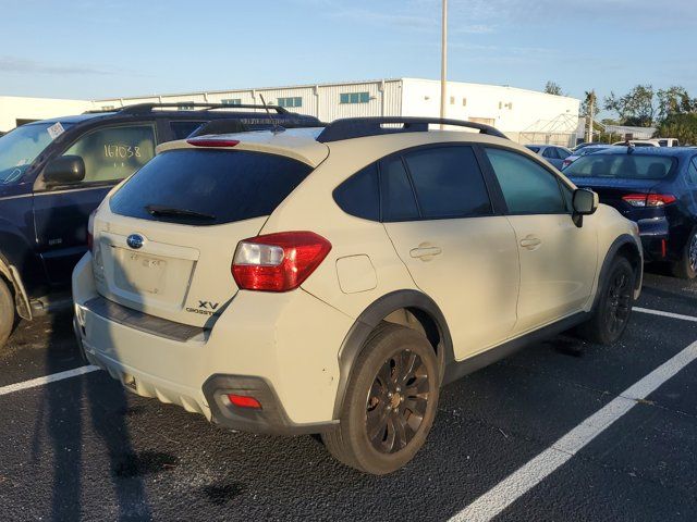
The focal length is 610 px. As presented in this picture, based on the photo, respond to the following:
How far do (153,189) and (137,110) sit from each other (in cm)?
271

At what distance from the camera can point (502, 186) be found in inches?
153

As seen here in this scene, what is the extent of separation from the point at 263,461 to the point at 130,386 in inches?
31.3

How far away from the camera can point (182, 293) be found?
2.86m

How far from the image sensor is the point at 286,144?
10.0 ft

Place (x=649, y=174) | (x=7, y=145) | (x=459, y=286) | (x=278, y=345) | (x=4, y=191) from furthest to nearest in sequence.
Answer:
1. (x=649, y=174)
2. (x=7, y=145)
3. (x=4, y=191)
4. (x=459, y=286)
5. (x=278, y=345)

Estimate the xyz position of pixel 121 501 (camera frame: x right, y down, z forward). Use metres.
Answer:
(-1.06, 1.13, 2.86)

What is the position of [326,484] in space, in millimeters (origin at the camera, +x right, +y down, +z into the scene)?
(-110, 1107, 3035)

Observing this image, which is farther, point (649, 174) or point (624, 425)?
point (649, 174)

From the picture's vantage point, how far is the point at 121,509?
110 inches

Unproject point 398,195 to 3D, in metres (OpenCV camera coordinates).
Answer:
(0.26, -0.34, 3.18)

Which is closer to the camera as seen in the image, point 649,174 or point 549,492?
point 549,492

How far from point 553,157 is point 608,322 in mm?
20297

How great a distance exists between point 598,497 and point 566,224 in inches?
79.0

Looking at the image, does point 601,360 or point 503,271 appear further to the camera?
point 601,360

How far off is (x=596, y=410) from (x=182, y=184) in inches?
113

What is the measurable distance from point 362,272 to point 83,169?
10.3 ft

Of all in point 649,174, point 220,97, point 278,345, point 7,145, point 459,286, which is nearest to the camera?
point 278,345

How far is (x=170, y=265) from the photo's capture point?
2.93 meters

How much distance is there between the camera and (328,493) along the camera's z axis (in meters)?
2.96

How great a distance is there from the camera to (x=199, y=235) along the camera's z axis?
111 inches

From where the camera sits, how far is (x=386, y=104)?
38812mm

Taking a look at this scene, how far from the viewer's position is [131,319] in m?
3.05
